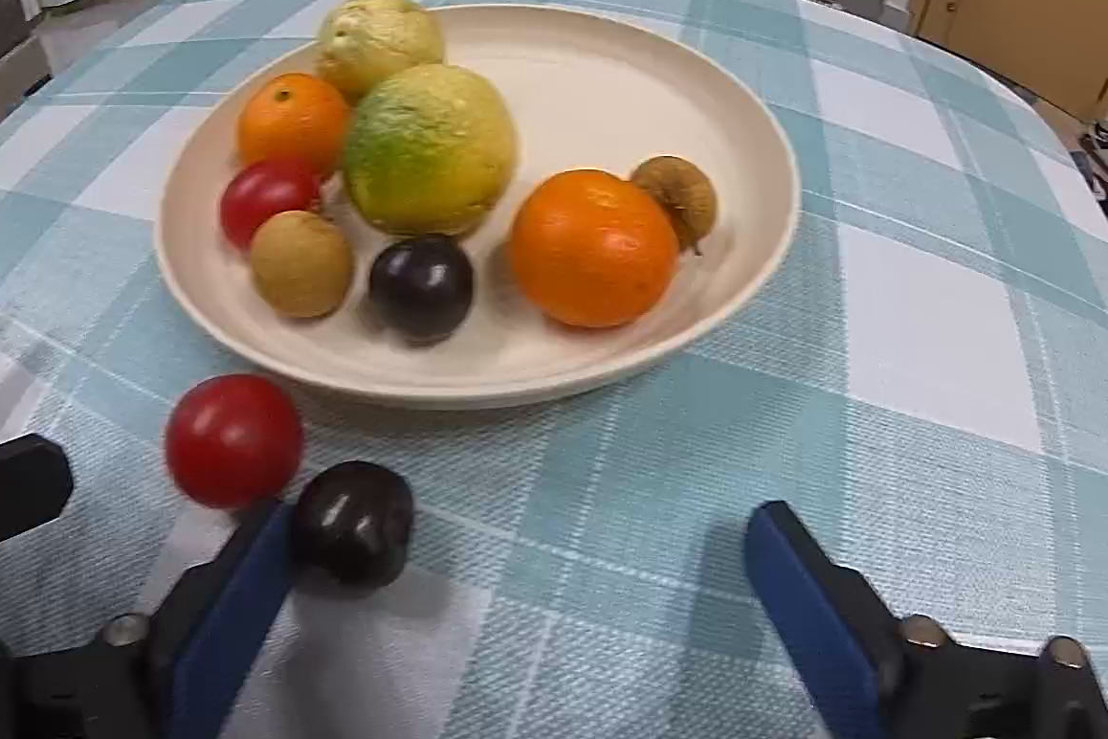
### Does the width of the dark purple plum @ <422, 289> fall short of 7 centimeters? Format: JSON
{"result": true}

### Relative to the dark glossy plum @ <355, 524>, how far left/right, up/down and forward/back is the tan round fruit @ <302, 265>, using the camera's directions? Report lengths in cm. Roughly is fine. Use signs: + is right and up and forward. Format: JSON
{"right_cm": -2, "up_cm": 5, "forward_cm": 4}

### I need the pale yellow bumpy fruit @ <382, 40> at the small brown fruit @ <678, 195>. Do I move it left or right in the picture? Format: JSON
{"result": "right"}

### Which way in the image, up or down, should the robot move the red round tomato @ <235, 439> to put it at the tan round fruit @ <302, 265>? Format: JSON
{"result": "up"}

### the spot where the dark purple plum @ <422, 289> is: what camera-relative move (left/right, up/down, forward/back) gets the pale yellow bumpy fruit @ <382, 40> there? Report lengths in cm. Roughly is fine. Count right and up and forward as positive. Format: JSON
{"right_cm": 3, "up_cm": -9, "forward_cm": -4}

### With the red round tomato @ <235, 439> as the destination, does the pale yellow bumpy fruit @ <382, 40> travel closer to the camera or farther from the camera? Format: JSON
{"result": "closer"}

